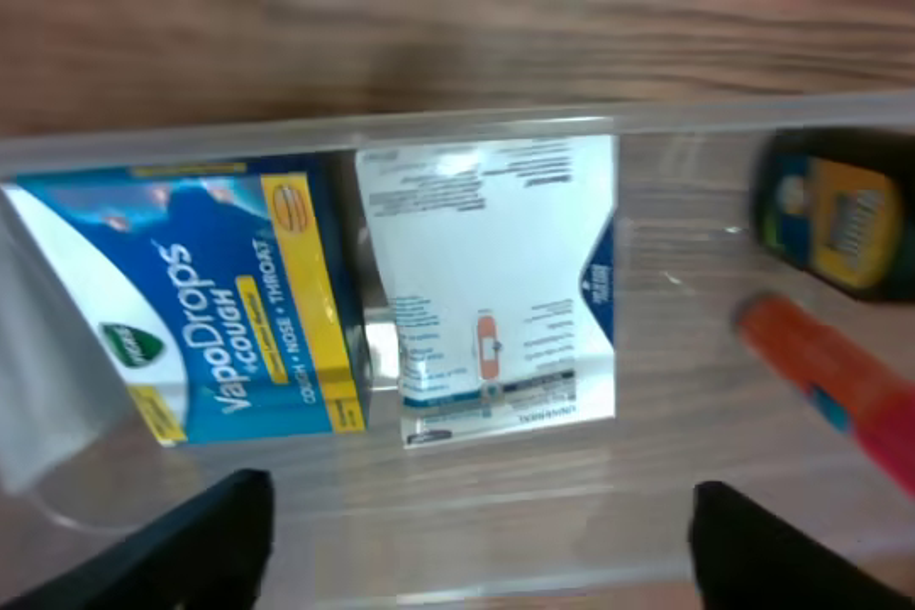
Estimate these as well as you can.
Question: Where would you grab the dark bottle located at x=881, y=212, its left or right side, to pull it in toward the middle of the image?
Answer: left

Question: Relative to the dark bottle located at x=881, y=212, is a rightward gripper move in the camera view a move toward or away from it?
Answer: toward

